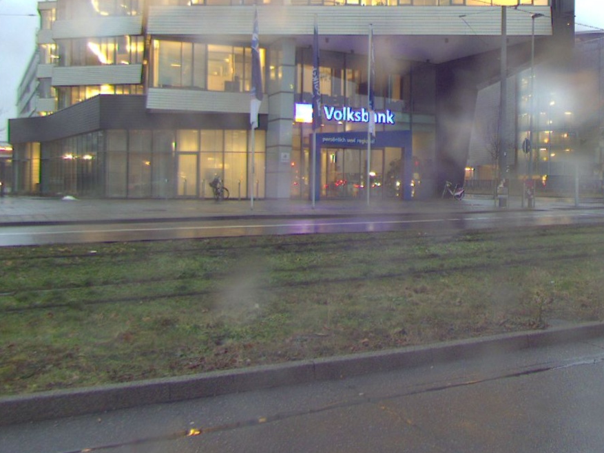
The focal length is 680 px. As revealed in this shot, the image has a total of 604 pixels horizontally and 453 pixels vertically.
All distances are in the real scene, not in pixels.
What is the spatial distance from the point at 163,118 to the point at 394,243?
91.0ft

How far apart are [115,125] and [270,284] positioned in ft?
110

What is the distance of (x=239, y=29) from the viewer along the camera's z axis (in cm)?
3522

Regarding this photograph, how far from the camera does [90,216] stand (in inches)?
758

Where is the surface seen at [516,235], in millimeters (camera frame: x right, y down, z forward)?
(4893, 202, 15003)

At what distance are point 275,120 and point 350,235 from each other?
2172cm

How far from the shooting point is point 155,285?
853 cm

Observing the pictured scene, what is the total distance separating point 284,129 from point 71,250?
24.3 metres

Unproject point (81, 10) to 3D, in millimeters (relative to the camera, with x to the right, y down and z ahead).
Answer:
(-17518, -16716, 56381)

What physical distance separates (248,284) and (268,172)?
29.4 m

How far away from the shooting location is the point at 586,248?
460 inches

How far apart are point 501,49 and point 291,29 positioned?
11.0m

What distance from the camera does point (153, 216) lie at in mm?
19611

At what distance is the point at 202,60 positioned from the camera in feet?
121

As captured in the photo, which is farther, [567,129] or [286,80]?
[286,80]

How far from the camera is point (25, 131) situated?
5505 centimetres

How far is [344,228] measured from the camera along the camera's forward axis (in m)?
16.7

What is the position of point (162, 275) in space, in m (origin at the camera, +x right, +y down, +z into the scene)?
(-1.80, 0.60, 9.36)

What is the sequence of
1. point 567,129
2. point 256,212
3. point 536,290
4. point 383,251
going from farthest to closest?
point 567,129, point 256,212, point 383,251, point 536,290

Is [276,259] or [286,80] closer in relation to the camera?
[276,259]

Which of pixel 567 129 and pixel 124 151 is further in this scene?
pixel 124 151

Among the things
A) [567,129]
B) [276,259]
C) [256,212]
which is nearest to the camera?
[276,259]

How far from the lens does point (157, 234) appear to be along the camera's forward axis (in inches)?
576
